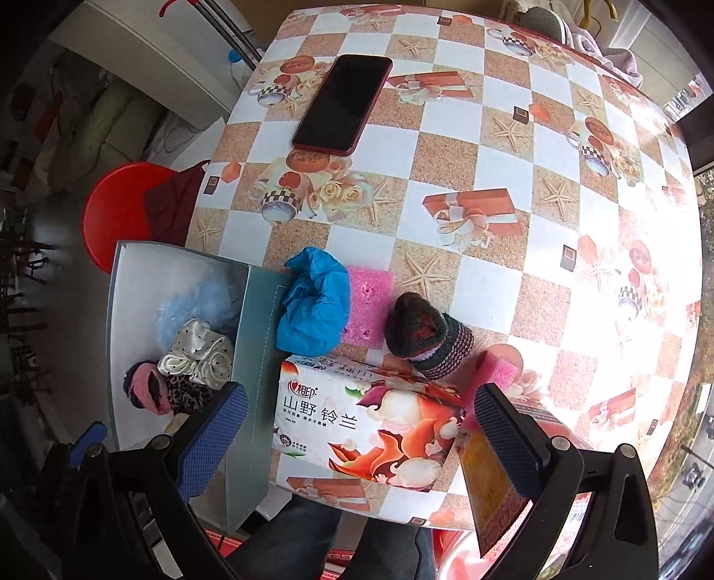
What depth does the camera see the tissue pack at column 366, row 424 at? 0.203 m.
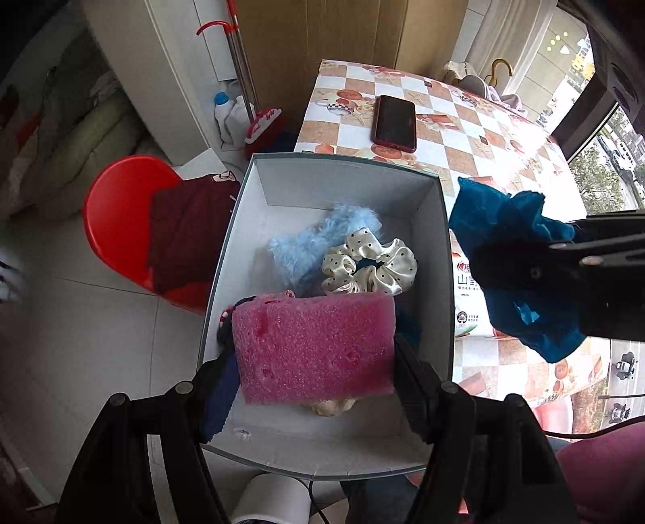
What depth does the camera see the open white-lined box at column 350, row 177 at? 0.261 m.
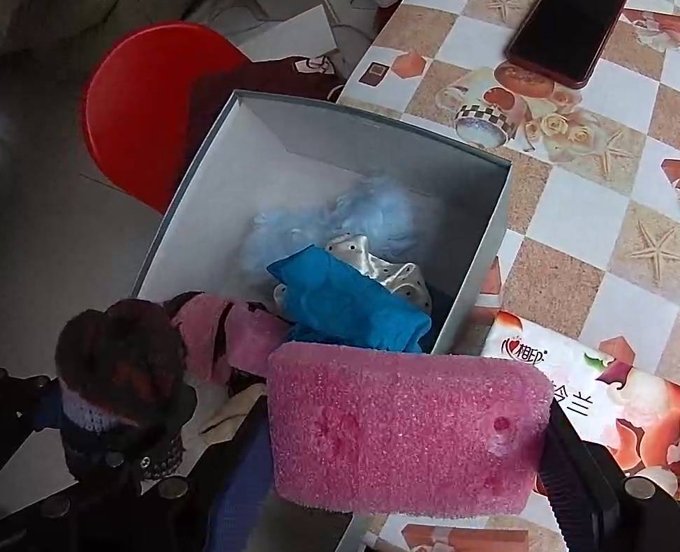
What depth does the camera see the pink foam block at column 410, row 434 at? 0.098 m.
